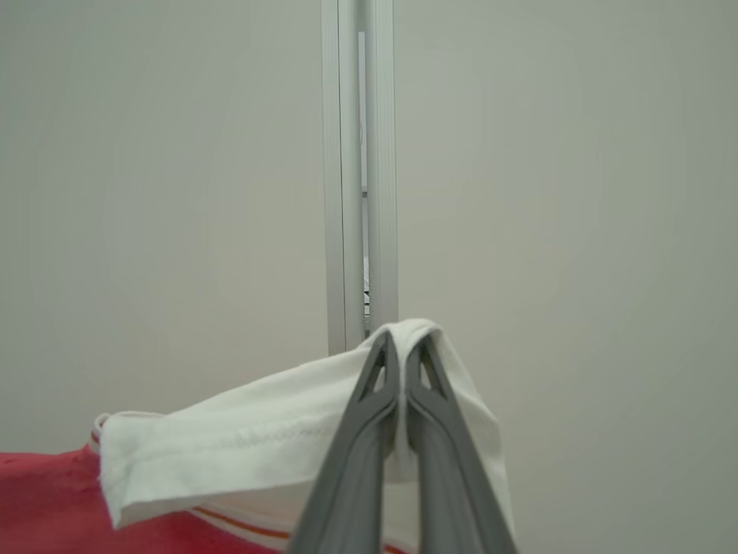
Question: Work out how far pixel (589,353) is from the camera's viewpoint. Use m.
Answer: 0.315 m.

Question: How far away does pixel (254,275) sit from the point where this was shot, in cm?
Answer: 42.6 cm.

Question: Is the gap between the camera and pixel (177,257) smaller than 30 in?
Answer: Yes.

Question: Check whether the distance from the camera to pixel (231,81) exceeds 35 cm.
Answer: Yes.

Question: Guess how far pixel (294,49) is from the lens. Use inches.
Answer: 17.1 in.

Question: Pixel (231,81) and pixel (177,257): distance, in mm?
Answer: 208 mm.

